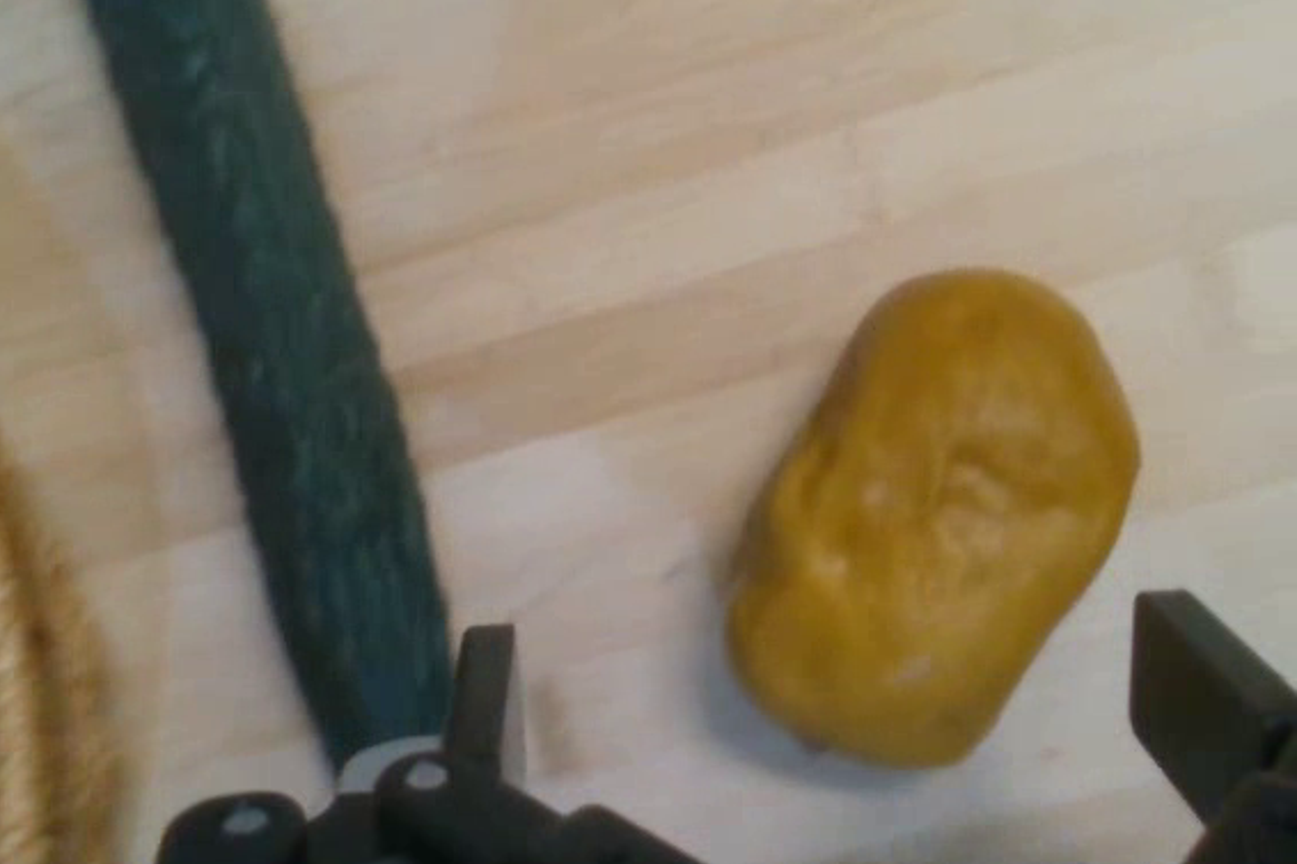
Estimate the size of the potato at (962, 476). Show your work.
Actual span ≈ 9.2 cm
Opposite edges: (808, 739), (1064, 302)
Apparent span = √((1064 − 808)² + (739 − 302)²) = 506 px
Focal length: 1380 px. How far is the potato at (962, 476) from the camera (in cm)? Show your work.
Distance from the camera = focal length × actual span / apparent span = 1380 × 9.2 / 506 = 25.1 cm
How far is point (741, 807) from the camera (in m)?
0.275
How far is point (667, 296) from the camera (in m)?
0.291
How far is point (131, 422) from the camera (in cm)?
30.3
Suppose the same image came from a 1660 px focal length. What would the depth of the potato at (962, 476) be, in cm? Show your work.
Distance from the camera = focal length × actual span / apparent span = 1660 × 9.2 / 506 = 30.2 cm
